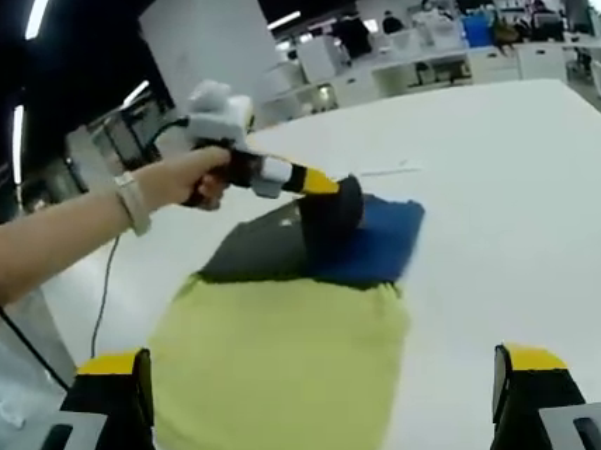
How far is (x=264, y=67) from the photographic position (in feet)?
10.239

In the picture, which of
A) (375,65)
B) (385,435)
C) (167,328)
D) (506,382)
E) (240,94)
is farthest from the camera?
(240,94)

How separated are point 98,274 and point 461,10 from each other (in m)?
6.722

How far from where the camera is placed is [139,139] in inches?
215.18

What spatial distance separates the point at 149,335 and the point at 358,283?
0.327 metres

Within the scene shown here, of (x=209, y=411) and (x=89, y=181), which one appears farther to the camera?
(x=89, y=181)

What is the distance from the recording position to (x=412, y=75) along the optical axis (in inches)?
156.13

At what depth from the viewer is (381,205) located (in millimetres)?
432

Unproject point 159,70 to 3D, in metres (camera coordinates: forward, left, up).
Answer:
(3.075, 1.803, 1.918)

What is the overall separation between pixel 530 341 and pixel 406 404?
11.7 cm

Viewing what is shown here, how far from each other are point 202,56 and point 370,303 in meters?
3.210

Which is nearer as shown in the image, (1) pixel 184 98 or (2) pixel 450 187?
(2) pixel 450 187

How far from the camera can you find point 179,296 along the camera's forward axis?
0.448 m

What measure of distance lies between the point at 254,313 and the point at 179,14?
350.0cm

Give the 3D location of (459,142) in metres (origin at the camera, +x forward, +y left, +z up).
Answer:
(0.511, -0.312, 0.164)

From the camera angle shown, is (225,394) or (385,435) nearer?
(385,435)

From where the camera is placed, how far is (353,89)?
228.7 cm

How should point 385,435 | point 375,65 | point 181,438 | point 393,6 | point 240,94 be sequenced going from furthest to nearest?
point 393,6 → point 240,94 → point 375,65 → point 181,438 → point 385,435

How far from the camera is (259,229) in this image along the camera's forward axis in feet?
1.721

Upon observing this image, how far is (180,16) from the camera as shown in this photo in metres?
2.499

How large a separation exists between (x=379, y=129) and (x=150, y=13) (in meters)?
3.601

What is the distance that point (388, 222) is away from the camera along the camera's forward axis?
385 mm

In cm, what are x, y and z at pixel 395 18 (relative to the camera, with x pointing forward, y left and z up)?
(518.9, -201.7, 458.4)
